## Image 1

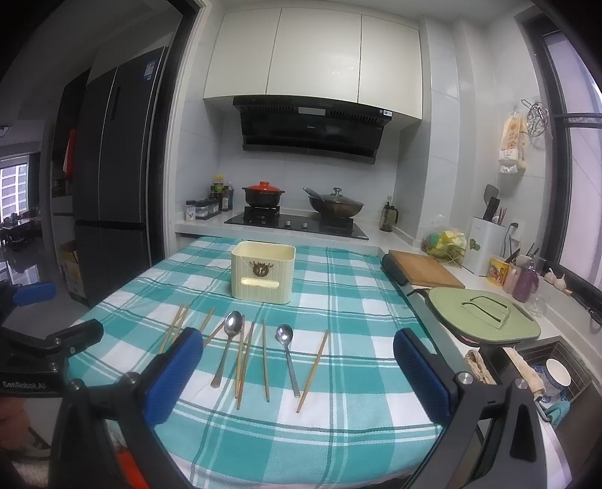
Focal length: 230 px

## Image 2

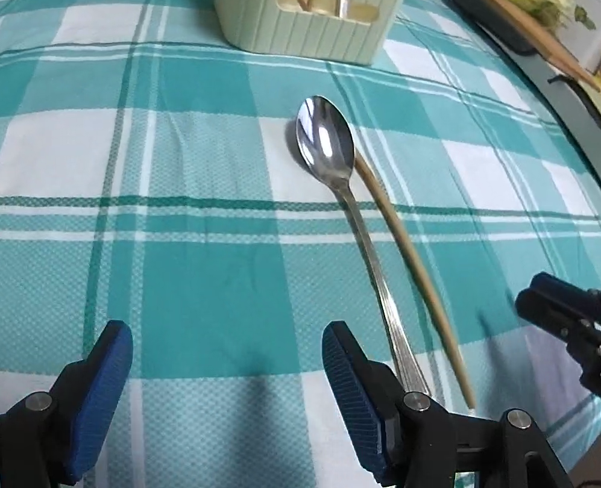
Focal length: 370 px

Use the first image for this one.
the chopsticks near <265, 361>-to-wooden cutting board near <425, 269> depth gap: 33.7cm
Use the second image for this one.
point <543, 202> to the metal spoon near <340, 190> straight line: 24.7cm
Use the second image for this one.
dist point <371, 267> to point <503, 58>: 59.0cm
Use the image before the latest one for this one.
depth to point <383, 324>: 54.0cm
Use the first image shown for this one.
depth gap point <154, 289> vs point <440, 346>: 14.8cm
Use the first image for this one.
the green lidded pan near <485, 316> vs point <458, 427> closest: Point <458, 427>
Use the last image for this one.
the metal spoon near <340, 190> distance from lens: 23.2cm
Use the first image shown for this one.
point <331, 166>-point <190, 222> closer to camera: Point <190, 222>
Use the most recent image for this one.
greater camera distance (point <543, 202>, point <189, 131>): Point <543, 202>
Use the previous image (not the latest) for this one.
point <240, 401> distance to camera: 29.8cm
